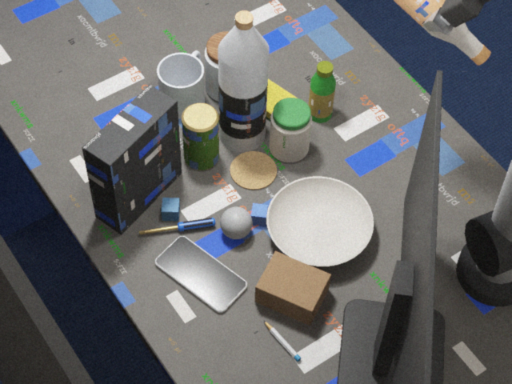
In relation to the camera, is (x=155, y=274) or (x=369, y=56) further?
(x=369, y=56)

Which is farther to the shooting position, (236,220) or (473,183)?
(473,183)

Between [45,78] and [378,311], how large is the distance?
805 mm

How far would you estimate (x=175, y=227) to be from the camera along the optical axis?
1776mm

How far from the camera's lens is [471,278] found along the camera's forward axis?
5.588ft

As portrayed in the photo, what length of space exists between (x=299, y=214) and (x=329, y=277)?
0.551ft

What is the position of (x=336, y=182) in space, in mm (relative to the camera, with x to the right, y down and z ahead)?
(144, -18, 1807)

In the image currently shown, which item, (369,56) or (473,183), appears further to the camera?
(369,56)

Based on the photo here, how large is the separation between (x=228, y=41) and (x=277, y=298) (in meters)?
0.438

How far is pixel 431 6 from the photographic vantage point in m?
1.594

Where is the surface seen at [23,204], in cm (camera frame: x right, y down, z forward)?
(-62.6, 3.3, 271.0)

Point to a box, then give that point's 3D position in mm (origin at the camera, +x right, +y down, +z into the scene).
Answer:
(134, 158), at (-202, -55, 1664)

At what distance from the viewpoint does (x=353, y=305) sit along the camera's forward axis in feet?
5.569

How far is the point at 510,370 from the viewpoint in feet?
5.403

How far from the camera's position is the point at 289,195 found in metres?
1.805

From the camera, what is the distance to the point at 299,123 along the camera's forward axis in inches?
70.48

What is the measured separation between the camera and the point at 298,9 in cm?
210.6

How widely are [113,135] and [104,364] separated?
1068 millimetres

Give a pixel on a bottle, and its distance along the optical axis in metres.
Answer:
(456, 34), 1.619 metres
